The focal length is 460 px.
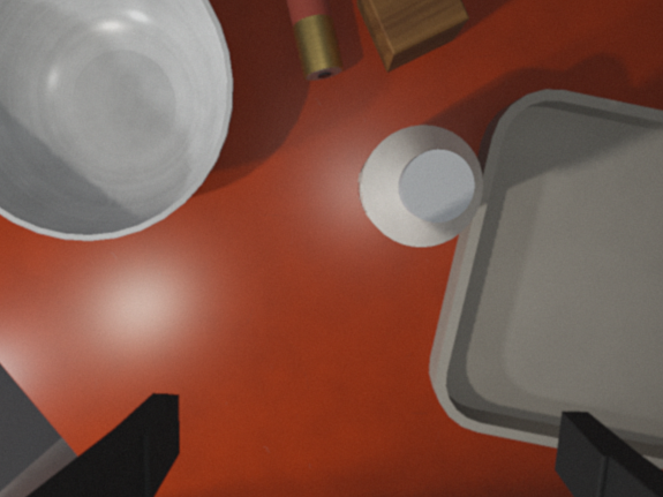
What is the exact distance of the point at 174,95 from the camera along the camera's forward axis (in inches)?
11.92

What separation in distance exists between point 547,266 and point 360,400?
0.161m

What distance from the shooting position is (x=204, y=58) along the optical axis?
0.283 m

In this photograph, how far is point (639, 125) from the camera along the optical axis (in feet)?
0.966

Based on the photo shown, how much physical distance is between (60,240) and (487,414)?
32.3 centimetres

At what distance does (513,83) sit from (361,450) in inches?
10.93

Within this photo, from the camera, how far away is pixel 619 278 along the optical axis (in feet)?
1.020

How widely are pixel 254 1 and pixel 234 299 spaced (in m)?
0.200

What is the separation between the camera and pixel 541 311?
0.316m

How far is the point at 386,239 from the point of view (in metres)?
0.315

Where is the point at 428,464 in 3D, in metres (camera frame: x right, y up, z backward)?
(0.071, -0.158, -0.336)

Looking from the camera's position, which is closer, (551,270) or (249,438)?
(551,270)

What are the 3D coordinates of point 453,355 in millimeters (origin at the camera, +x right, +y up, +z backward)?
(86, -76, -321)

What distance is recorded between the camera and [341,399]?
33.1 centimetres

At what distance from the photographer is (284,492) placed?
34.2 cm

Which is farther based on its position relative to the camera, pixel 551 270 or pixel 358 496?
pixel 358 496

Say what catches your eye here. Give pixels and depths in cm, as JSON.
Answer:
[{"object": "battery", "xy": [315, 31], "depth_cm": 27.4}, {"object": "bottle", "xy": [421, 186], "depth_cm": 18.8}, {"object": "tray", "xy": [584, 279], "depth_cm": 31.2}, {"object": "block", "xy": [409, 10], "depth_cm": 25.6}, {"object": "bowl", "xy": [93, 95], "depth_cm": 30.4}]
